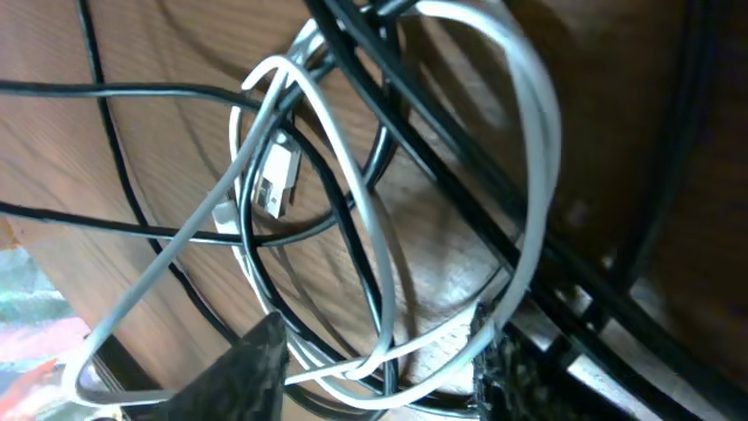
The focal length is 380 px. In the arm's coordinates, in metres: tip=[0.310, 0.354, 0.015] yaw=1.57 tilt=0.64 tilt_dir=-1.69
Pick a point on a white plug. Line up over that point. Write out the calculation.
White plug: at (275, 180)
Where the gripper would land: (419, 303)
Offset right in the image ≈ -0.054 m
Offset up in the image ≈ 0.030 m
Image right, in the arm's axes = (cos(yaw), sin(yaw)) = (cos(1.57), sin(1.57)) = (0.001, 1.000)
Image up, in the arm's axes = (-sin(yaw), cos(yaw)) = (-1.000, 0.001)
Move = offset right × image right + offset up × image up = -0.054 × (0.001, 1.000) + 0.030 × (-1.000, 0.001) = (-0.030, -0.054) m
Target = tip + move = (0.310, 0.354) + (-0.030, -0.054) = (0.280, 0.300) m
Length of the move = √((-0.030)² + (-0.054)²) = 0.062 m
Lined up before moving (within 0.02 m)? 0.062 ≥ 0.02, so no
